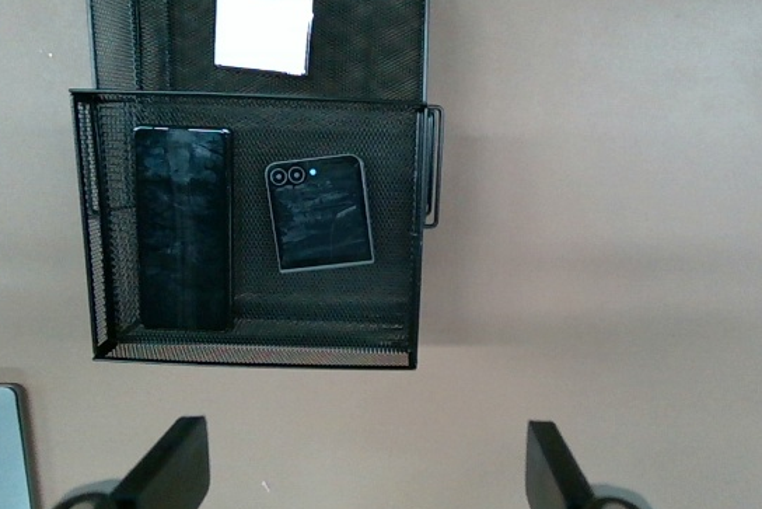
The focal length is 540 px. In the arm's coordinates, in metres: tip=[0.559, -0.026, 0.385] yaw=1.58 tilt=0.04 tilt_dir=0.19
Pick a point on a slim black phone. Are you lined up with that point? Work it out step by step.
Slim black phone: at (182, 171)
Spot straight below the gripper: (390, 235)
Error right in the picture: about -0.171 m
Error up in the picture: about 0.069 m
Picture right, in the arm's axes = (cos(yaw), sin(yaw)) = (cos(1.58), sin(1.58)) = (-0.009, 1.000)
Picture up, in the arm's axes = (-sin(yaw), cos(yaw)) = (-1.000, -0.009)
Move = error right * picture right + error up * picture up = -0.171 * (-0.009, 1.000) + 0.069 * (-1.000, -0.009) = (-0.067, -0.172) m
Target = tip + move = (0.559, -0.026) + (-0.067, -0.172) = (0.492, -0.198) m
Length of the move = sqrt((-0.067)^2 + (-0.172)^2) = 0.185 m
Lined up (within 0.02 m)? 0.185 >= 0.02, so no
